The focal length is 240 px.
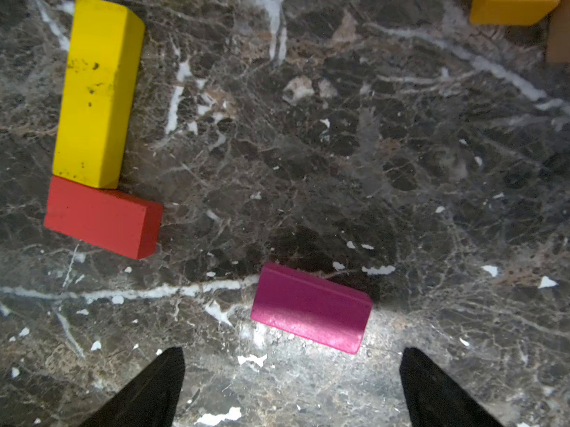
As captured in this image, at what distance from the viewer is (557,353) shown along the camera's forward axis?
4.87 inches

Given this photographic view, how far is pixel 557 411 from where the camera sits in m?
0.126

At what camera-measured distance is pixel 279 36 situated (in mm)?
131

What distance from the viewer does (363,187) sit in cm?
13.1

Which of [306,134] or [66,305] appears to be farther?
[66,305]

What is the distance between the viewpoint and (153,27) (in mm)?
141

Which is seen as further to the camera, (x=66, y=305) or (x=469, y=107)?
(x=66, y=305)

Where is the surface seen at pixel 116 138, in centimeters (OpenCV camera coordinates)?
(-9.6, -4.0, 14.0)

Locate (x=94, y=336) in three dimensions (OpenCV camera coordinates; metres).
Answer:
(-0.127, 0.076, 0.161)

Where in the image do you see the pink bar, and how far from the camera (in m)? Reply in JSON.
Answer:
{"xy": [310, 306], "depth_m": 0.125}

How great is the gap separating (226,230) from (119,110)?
86mm

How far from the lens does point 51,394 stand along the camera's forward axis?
0.169 metres

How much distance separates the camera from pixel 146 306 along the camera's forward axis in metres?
0.154

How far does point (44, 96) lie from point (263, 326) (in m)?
0.189

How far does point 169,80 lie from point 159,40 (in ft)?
0.072

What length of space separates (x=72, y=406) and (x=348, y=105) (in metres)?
0.259

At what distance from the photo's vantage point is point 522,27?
0.116 metres
